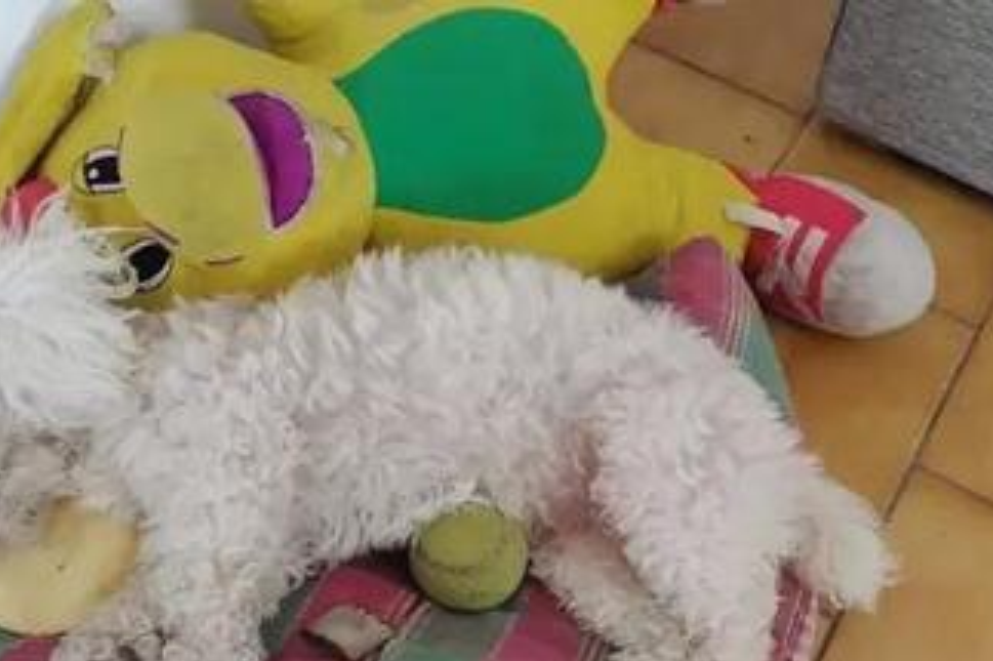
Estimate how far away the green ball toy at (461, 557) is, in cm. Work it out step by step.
Edge pixels: (407, 557), (530, 558)
Real size ≈ 8.3 cm
Size in the image = √((530 − 407)² + (558 − 557)²) = 123 px
Focal length ≈ 1820 px
Distance from the camera = focal length × real size / size in the image = 1820 × 8.3 / 123 = 122.8 cm
